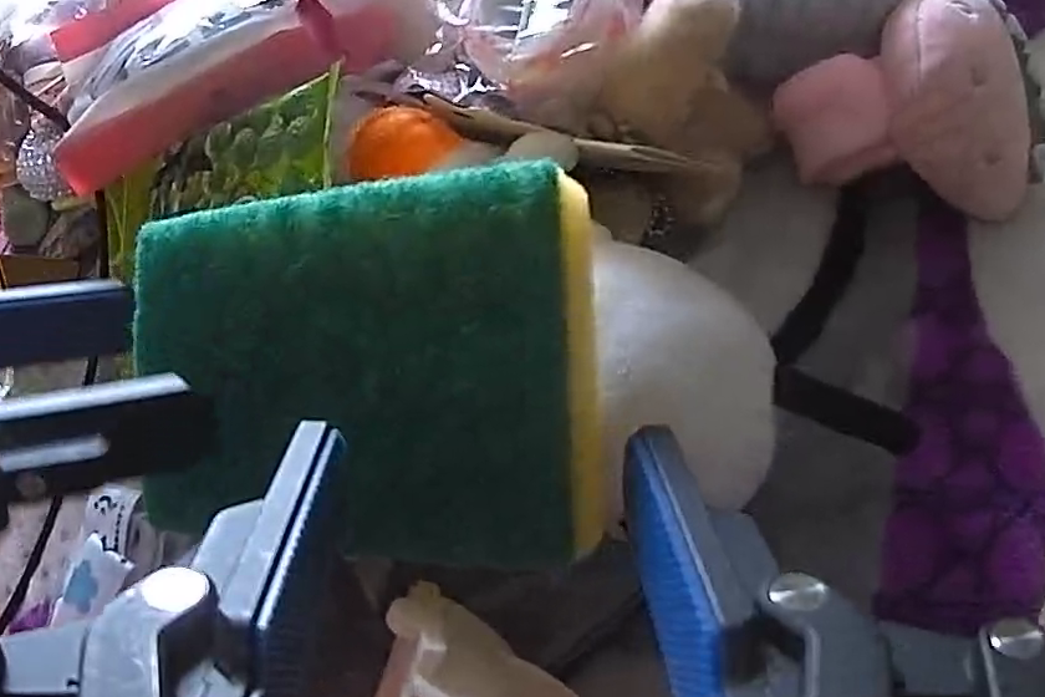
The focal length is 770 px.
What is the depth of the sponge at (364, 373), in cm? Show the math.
Real size ≈ 6.4 cm
Edges: (356, 185), (373, 555)
Size in the image = √((373 − 356)² + (555 − 185)²) = 370 px
Depth = focal length × real size ÷ size in the image = 770 × 6.4 ÷ 370 = 13.3 cm
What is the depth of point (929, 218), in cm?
19.6
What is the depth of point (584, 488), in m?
0.11
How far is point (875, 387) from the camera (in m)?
0.18
